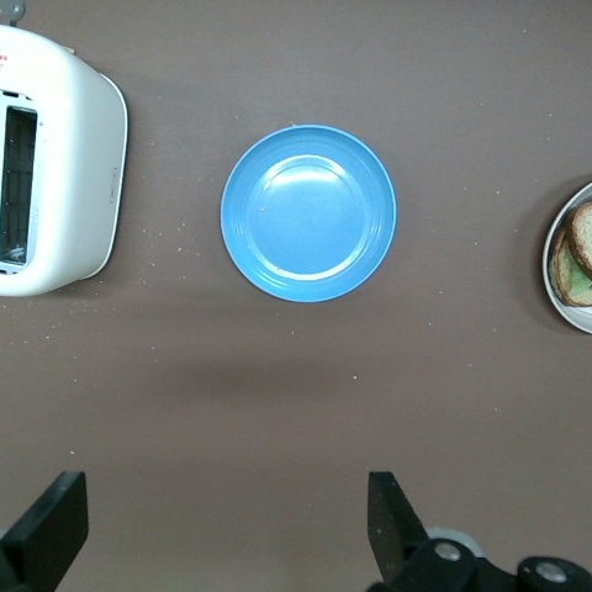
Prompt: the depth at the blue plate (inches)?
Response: 21.7 in

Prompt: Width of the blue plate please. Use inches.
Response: 7.7 in

